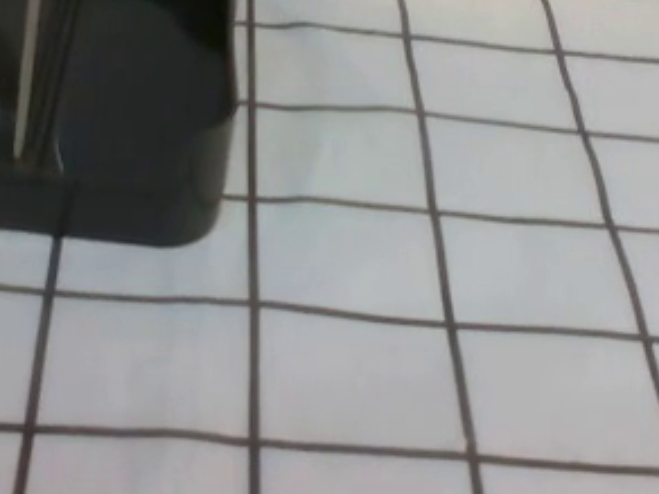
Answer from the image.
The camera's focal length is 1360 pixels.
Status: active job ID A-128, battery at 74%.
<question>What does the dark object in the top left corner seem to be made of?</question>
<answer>It looks like it's made of plastic.</answer>
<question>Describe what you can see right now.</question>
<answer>I see a white surface with a grid of dark lines, and part of a dark, round-cornered container with something thin and pale in it at the top left.</answer>
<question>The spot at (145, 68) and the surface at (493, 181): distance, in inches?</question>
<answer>4.2</answer>
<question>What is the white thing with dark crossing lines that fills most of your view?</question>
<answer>It looks like a checked cloth covering a surface.</answer>
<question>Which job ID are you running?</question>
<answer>Job A-128.</answer>
